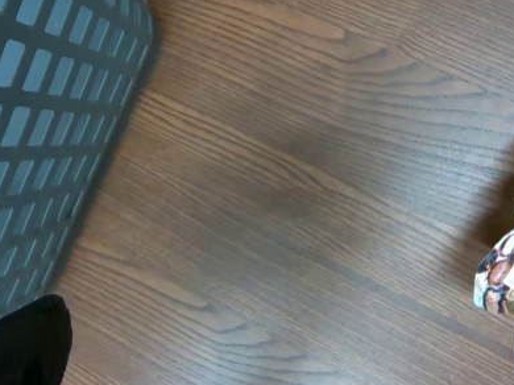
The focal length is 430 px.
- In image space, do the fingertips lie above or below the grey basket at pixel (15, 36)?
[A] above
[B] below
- B
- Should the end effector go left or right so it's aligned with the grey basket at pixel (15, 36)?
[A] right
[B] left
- B
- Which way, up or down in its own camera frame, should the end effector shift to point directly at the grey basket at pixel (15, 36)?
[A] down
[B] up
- B
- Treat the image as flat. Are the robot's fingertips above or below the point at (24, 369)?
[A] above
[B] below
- A
